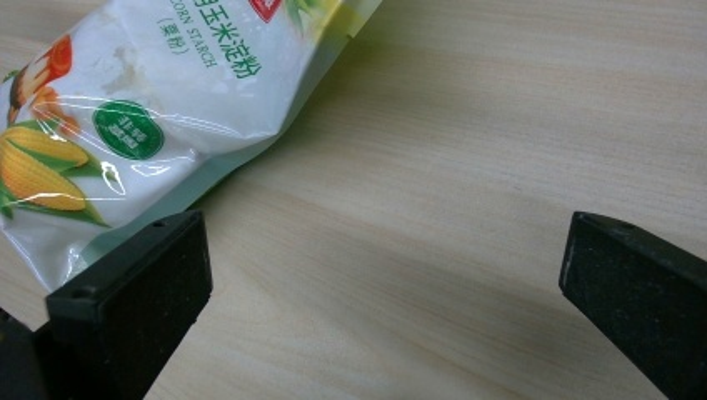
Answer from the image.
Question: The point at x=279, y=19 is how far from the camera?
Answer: roughly 15.1 centimetres

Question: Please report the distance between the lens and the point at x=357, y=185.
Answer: roughly 15.3 centimetres

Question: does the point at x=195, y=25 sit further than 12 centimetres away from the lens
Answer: yes

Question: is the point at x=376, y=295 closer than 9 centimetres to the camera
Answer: no

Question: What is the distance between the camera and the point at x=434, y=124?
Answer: roughly 15.0 centimetres

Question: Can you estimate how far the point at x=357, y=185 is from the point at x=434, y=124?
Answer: roughly 4.1 centimetres

